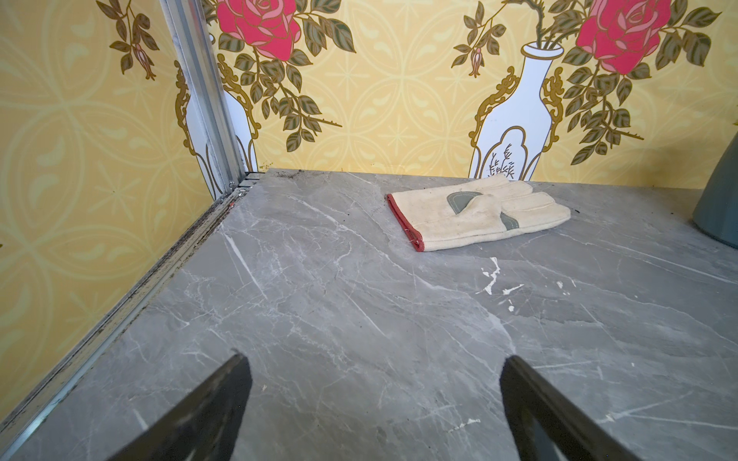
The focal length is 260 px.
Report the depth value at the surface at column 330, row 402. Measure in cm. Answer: 18.8 centimetres.
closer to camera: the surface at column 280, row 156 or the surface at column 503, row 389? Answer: The surface at column 503, row 389.
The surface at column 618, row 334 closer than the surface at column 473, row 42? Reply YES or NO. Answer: YES.
